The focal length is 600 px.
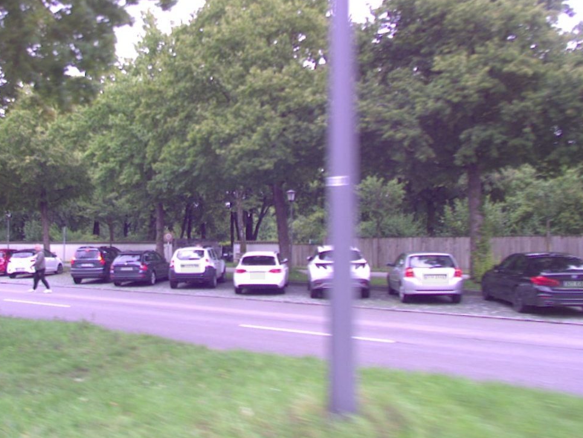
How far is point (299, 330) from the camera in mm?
11049

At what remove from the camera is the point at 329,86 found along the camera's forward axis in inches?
166

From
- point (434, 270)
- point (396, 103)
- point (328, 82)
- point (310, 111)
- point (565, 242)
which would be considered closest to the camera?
point (328, 82)

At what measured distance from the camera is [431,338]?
34.3ft

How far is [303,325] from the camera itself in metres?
12.0

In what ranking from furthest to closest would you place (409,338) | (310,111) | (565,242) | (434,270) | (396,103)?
1. (565,242)
2. (310,111)
3. (396,103)
4. (434,270)
5. (409,338)

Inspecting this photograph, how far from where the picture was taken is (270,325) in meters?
11.9

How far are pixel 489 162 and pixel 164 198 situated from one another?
1300 centimetres

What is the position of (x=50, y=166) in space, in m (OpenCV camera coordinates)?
(-13.59, -2.87, 32.70)

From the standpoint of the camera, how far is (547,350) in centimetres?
933

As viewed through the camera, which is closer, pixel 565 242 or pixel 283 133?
pixel 283 133

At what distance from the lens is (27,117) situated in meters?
33.1

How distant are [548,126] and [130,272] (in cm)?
1576

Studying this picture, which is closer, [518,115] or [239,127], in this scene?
[518,115]

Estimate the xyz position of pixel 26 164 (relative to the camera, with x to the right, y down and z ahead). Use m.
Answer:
(-14.67, -2.96, 32.03)

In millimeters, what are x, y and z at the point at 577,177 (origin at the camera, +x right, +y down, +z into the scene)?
(12237, -1720, 28000)

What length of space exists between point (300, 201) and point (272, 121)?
71.9ft

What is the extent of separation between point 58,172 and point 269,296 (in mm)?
18651

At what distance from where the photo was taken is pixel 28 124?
1372 inches

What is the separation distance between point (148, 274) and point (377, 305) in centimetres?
1072

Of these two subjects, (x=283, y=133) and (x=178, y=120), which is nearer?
(x=283, y=133)

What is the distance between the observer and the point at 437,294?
18195mm

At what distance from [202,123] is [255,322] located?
500 inches
